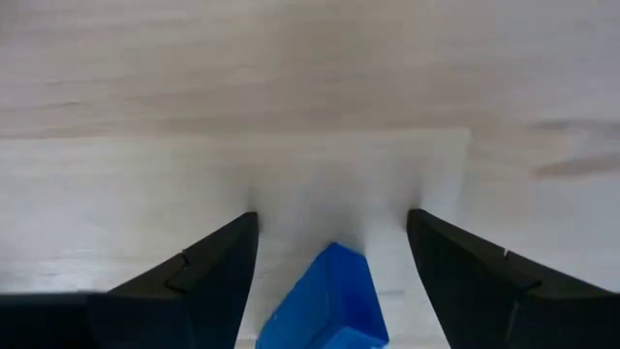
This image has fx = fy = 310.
The arm's lateral step to align the jaws with the blue block is 0.005 m left.
